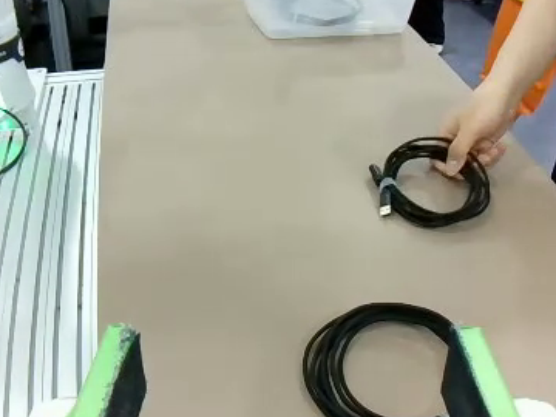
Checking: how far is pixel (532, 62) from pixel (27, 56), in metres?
Roughly 2.310 m

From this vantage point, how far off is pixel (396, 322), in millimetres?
Roughly 523 mm

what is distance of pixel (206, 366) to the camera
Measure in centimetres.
Roughly 47.4 cm

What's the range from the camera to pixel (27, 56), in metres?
Roughly 2.342 m

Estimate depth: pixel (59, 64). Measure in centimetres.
Roughly 211.9 cm

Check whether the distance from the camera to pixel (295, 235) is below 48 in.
Yep

